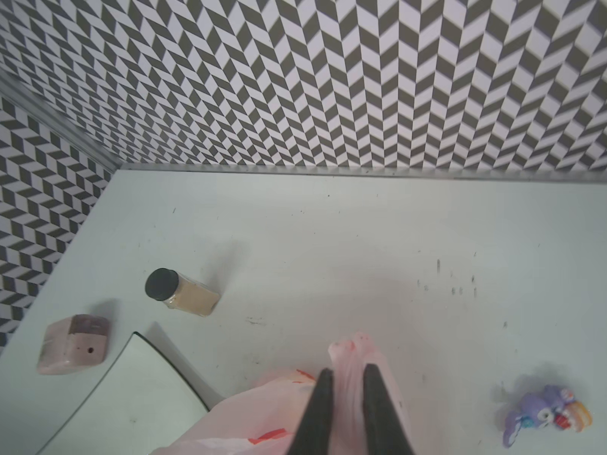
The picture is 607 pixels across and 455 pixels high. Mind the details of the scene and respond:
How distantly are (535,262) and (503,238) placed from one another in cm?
5.1

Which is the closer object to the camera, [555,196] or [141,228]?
[555,196]

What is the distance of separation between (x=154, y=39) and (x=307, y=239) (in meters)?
0.342

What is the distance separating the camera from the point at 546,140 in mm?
337

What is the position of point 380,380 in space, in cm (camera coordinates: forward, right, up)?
(8.0, 2.6, -4.8)

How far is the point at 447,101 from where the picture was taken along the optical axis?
1.101 ft

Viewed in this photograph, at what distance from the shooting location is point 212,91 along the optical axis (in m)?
0.428

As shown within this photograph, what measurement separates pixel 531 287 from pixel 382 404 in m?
0.386

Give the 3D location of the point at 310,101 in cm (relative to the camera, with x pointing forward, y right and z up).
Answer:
(39.4, 1.4, 17.9)

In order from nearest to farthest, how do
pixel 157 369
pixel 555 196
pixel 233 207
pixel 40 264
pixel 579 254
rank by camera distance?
pixel 579 254
pixel 555 196
pixel 157 369
pixel 233 207
pixel 40 264

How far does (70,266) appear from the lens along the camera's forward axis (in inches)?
24.52

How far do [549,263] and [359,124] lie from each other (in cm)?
33.9

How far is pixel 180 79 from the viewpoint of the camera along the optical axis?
1.402 feet

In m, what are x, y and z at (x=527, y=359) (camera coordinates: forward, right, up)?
(0.286, 0.285, -0.158)

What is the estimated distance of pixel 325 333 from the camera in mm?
381

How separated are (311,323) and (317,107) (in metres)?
0.315

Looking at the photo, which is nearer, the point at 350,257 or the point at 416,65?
the point at 416,65

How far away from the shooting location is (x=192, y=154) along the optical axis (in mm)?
591

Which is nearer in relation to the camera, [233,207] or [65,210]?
[233,207]

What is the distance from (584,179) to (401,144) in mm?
304

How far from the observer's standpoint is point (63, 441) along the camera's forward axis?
438 millimetres

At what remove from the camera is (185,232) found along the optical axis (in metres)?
0.561

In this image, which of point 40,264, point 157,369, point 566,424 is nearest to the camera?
point 566,424
